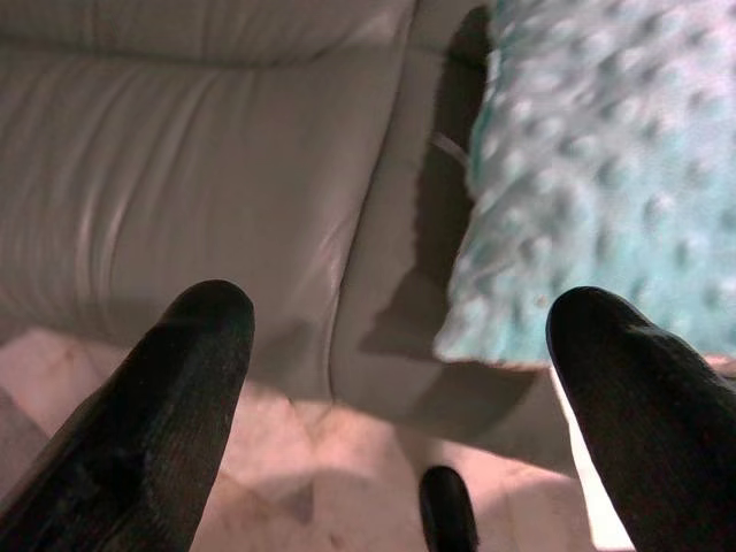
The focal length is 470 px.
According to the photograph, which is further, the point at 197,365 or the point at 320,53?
the point at 320,53

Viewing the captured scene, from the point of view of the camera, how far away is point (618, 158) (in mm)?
185

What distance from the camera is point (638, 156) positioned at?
182 millimetres

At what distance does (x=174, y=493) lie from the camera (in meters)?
0.06

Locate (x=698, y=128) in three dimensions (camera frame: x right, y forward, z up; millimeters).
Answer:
(124, 177, 56)

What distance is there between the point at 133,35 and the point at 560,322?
36.6 cm

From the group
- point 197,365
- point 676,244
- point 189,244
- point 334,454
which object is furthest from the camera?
point 334,454

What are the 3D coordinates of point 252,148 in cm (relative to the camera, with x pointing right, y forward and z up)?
(-7.7, 29.9, 8.0)

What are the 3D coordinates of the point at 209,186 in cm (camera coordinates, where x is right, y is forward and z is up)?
(-10.2, 29.4, 5.5)

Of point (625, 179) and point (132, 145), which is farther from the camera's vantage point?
point (132, 145)

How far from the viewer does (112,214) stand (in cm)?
29.5

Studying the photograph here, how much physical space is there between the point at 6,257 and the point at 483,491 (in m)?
0.65

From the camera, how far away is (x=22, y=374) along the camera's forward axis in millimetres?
840

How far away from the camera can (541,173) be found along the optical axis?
0.658 ft

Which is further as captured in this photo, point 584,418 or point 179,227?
point 179,227

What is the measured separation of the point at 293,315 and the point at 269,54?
0.614 feet

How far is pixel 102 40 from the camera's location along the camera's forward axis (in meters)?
0.34

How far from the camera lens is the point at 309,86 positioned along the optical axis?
1.024 feet

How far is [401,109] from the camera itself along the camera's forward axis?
0.30m

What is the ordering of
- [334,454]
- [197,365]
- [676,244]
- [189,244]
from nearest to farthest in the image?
[197,365], [676,244], [189,244], [334,454]

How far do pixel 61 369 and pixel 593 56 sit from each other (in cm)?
94.1

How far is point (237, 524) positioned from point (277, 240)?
0.65m

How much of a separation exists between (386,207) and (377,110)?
0.07m
